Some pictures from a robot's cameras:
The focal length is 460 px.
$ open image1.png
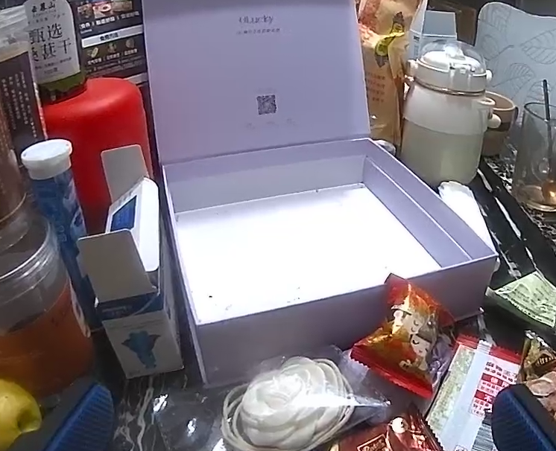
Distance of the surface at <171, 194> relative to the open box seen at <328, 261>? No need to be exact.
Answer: 17cm.
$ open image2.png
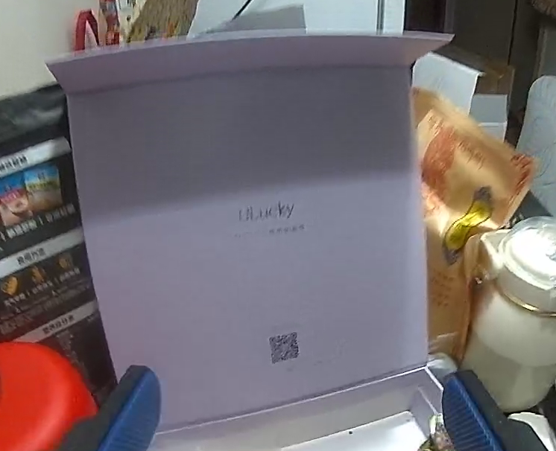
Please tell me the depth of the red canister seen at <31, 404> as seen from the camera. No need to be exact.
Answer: 19cm.
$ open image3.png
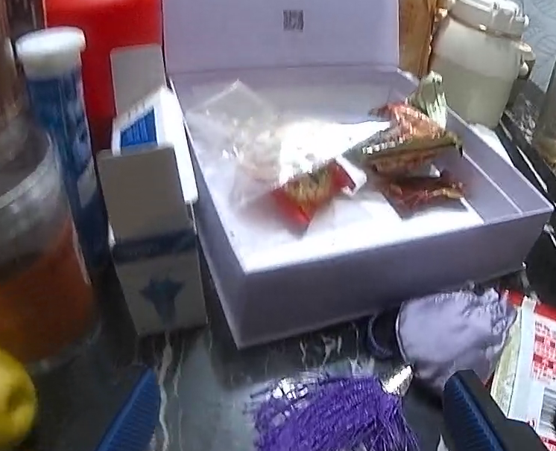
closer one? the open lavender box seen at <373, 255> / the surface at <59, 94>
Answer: The surface at <59, 94>.
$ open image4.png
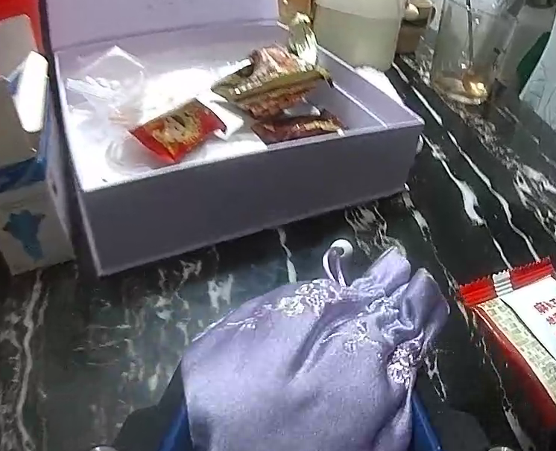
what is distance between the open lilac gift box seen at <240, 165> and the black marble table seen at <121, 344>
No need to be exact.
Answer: 11cm.
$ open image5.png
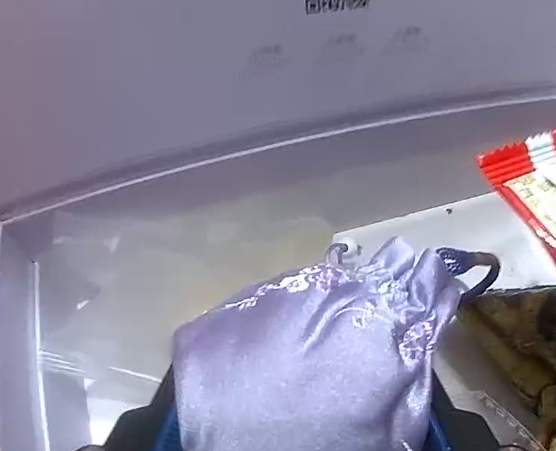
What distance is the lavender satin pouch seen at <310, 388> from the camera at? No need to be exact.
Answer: 8cm.
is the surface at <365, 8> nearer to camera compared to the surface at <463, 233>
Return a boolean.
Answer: True
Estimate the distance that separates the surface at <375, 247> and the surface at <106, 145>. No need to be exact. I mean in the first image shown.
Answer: 25cm.
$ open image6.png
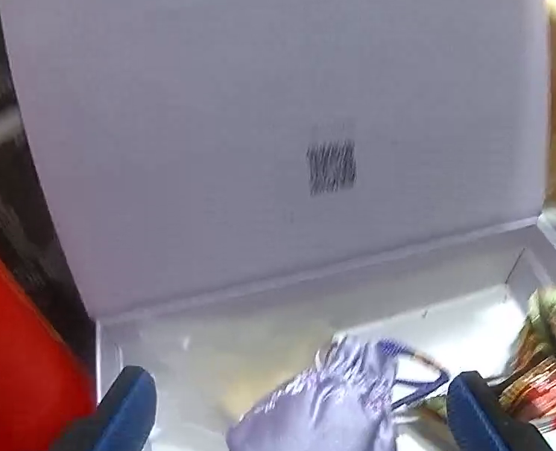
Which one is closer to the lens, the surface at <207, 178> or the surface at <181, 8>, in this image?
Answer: The surface at <181, 8>.
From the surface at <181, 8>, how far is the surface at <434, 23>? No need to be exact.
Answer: 8cm.
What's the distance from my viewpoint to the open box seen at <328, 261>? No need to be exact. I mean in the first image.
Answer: 39cm.
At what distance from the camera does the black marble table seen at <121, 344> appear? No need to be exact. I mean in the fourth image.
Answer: 21cm.
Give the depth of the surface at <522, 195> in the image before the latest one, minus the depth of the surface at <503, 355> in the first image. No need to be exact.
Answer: -20cm.
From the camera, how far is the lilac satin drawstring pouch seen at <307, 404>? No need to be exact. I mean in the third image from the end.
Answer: 8cm.
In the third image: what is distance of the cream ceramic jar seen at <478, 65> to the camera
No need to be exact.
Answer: 40cm.
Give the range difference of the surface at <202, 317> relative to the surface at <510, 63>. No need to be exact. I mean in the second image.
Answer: -240cm.
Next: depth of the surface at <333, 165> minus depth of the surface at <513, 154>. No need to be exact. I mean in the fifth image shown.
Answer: 4cm.
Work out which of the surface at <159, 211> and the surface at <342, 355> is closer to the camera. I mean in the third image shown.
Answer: The surface at <159, 211>.
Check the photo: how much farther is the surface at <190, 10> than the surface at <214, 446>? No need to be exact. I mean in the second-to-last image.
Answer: 2cm.
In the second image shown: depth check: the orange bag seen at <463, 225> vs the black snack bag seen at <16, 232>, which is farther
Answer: The orange bag.
